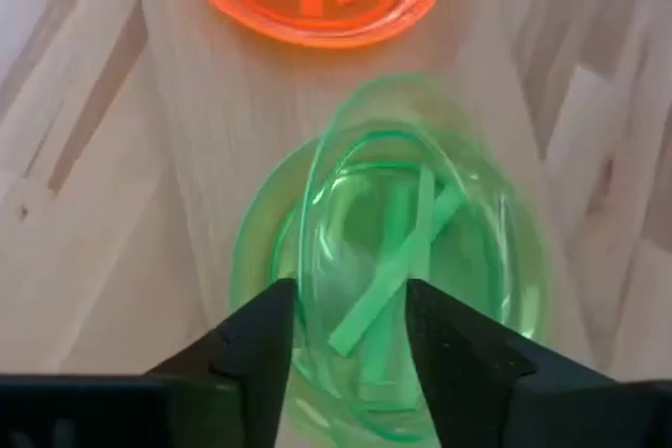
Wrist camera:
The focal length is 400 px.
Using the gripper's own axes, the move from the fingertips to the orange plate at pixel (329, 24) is 1cm to the left, 8cm up and 13cm forward.
